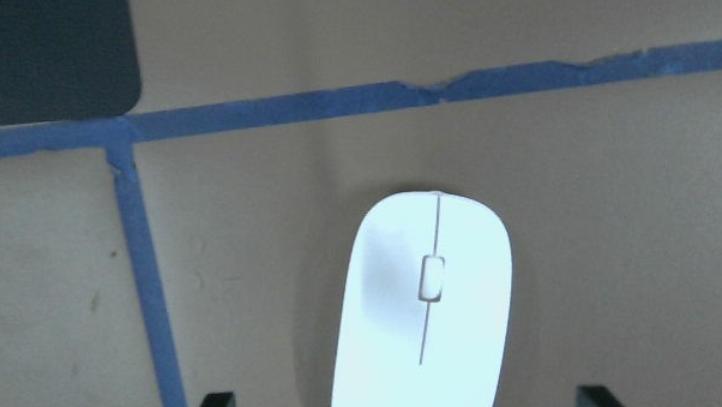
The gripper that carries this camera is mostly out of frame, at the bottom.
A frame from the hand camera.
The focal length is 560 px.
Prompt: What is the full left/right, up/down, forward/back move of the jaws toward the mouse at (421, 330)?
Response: right: 0.9cm / up: 0.8cm / forward: 3.7cm

